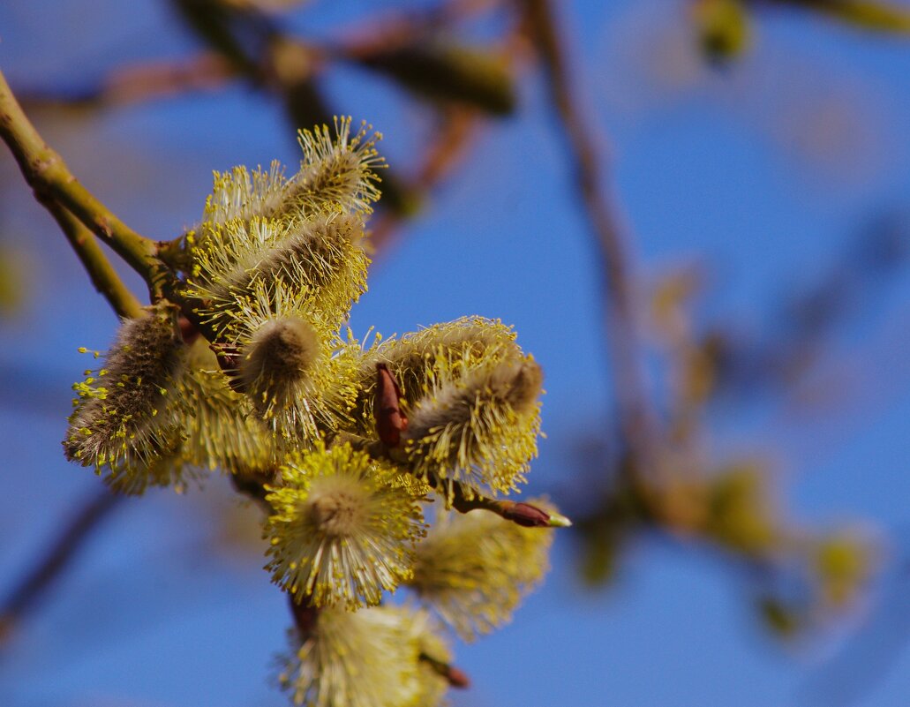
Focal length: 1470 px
Prompt: Is the reddish bud scale at (388, 408) more distant from the camera than 10 centimetres? Yes or no?
Response: Yes.

Prompt: Say the depth of the yellow catkin at (341, 529). A rough figure will do. Write numbers in words.
Response: Nineteen centimetres.

Prompt: How far does the catkin cluster lie from the point of view of this shot? A rough figure will do. Write numbers in words.
Response: Twenty centimetres.

Prompt: Quick one: depth of the fluffy catkin at (304, 188)? A rough figure will do. Write numbers in words.
Response: Twenty centimetres.

Prompt: Give me the depth of the point at (274, 328). A rough figure will do. Write numbers in words.
Response: Nineteen centimetres.

Prompt: Find the distance between the fuzzy gray catkin at (127, 395) and the camera. A rough figure will do. Write numbers in words.
Response: Nineteen centimetres.

